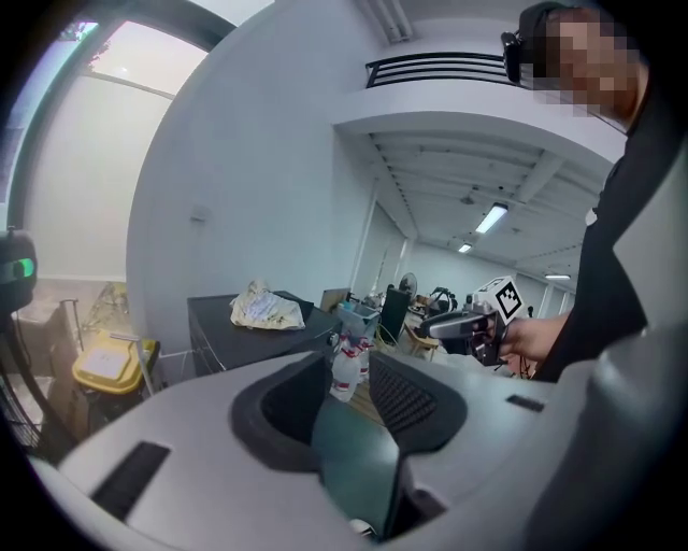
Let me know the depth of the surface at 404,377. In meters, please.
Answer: The surface at 404,377 lies at roughly 0.07 m from the camera.
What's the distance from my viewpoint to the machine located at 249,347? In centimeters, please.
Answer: From the viewpoint of this photo, the machine located at 249,347 is 45 cm away.
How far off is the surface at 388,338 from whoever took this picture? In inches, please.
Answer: Looking through the camera, the surface at 388,338 is about 108 in away.
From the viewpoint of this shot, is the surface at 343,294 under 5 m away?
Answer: Yes.
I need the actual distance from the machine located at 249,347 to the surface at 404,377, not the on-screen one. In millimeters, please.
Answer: The straight-line distance between the machine located at 249,347 and the surface at 404,377 is 531 mm.
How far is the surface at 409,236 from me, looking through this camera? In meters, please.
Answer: Relative to the camera, the surface at 409,236 sits at a depth of 5.17 m.
